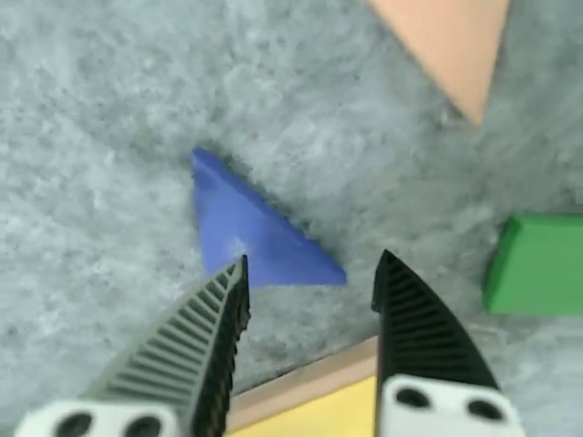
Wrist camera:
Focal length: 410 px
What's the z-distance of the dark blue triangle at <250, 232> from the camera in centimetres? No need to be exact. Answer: ~14 centimetres.
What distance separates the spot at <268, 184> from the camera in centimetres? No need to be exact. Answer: ~13 centimetres.
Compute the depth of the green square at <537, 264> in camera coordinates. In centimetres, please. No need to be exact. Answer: ~14 centimetres.
